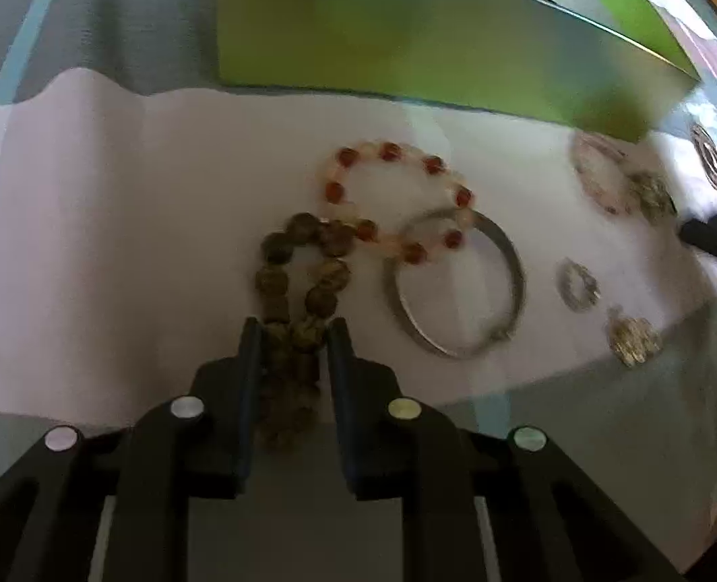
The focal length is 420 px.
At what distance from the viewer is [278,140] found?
153 mm

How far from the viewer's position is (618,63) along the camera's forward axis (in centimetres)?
15.5

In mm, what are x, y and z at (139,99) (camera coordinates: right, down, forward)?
(-89, -77, 140)

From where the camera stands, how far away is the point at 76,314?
0.11m

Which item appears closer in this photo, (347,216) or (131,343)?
(131,343)

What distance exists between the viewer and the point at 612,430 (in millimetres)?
164

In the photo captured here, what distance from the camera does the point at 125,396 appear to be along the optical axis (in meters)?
0.11

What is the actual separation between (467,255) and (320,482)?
0.332 feet

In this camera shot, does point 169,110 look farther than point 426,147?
No

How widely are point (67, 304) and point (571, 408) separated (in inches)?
7.84

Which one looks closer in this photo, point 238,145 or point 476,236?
point 238,145

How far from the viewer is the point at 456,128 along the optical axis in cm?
18.1

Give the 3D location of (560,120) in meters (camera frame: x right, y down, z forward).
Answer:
(0.120, -0.091, 0.204)

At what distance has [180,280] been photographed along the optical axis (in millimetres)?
129

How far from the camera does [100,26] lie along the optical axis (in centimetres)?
13.5

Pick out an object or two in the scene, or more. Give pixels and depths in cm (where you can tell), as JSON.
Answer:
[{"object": "silver bangle", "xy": [458, 286]}, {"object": "brown bead bracelet", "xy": [303, 269]}, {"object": "small silver ring", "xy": [579, 284]}, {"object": "gold brooch", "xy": [633, 337], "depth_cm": 18.2}, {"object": "red-and-clear bead bracelet", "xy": [394, 202]}]

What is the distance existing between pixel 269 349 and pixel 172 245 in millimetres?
49

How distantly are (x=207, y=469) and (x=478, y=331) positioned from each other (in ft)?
0.38
